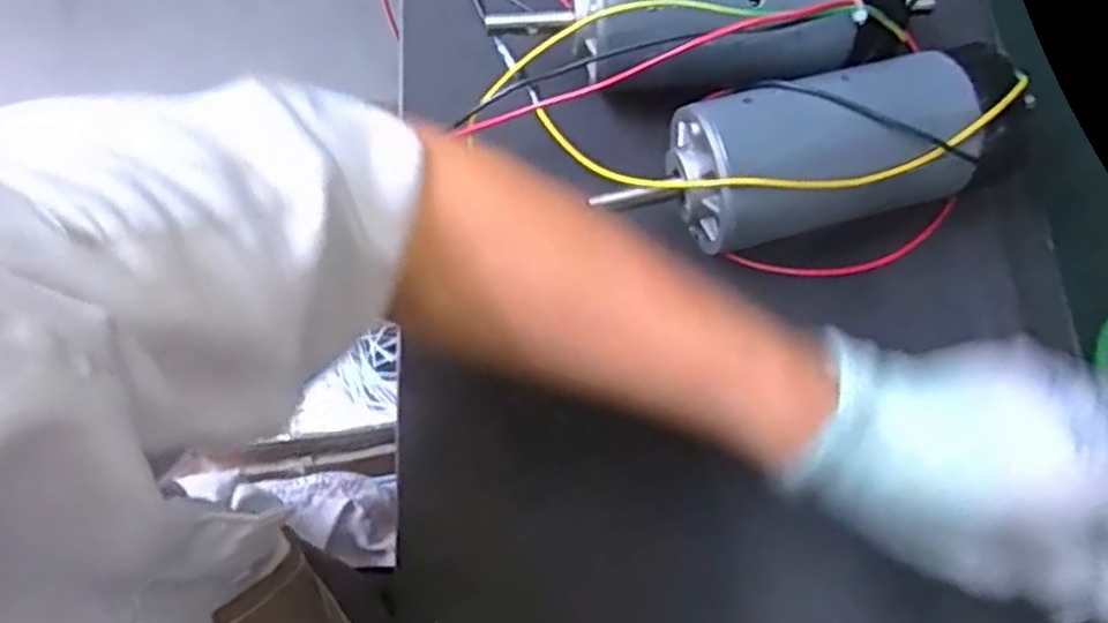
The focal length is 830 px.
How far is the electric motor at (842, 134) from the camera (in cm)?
41.8
